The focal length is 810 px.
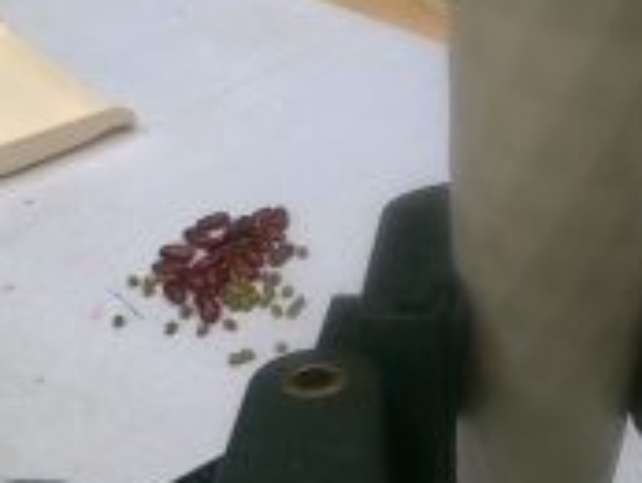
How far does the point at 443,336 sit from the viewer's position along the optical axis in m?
0.08

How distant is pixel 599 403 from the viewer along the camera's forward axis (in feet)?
0.29

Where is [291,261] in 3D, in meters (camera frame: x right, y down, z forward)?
(-0.012, 0.009, 0.374)

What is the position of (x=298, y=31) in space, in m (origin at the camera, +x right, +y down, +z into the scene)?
(-0.014, -0.144, 0.563)

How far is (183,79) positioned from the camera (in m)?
0.51

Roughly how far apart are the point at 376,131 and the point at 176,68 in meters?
0.14

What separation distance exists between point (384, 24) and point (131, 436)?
0.36m

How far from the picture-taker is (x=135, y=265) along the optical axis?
1.243ft

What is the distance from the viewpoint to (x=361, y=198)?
0.41 metres

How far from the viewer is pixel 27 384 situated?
328 mm

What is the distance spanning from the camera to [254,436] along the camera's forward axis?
67 mm

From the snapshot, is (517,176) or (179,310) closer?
(517,176)

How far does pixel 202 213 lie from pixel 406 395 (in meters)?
0.33

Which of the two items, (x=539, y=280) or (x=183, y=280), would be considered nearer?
(x=539, y=280)

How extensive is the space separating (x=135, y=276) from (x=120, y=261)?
0.01 meters

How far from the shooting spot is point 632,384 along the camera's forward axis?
90mm

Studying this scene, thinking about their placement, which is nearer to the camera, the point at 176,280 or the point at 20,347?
the point at 20,347

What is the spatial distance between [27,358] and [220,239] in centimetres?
9.5

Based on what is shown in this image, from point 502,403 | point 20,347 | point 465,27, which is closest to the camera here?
point 465,27

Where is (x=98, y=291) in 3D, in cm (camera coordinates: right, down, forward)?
(-9.2, 2.1, 36.6)

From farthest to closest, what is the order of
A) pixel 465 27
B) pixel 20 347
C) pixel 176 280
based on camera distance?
pixel 176 280, pixel 20 347, pixel 465 27

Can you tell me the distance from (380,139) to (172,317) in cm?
16.3

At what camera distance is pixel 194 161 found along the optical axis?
1.455 ft
